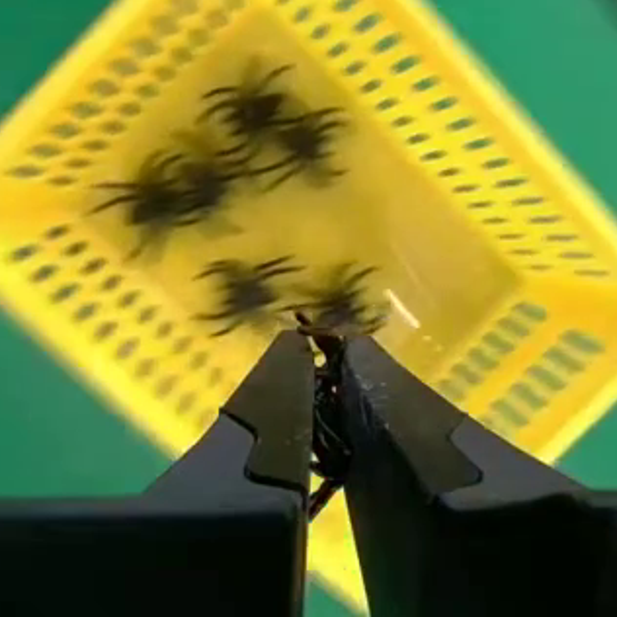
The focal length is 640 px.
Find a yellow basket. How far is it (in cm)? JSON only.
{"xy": [47, 168], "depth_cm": 16.4}
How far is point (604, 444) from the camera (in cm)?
23.0
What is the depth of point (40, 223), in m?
0.174
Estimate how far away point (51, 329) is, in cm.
14.6
